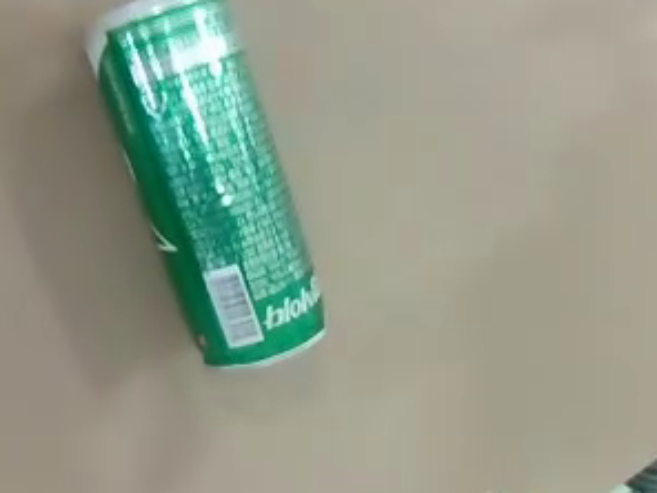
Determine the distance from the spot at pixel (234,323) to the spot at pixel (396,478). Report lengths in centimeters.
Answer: Approximately 14.4 centimeters.
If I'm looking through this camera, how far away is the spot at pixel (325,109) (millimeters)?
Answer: About 337 millimeters from the camera.
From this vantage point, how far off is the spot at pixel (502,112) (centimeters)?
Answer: It's 37.6 centimeters away.
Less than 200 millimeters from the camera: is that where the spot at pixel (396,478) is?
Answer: no
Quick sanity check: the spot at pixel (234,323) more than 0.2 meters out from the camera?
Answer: yes
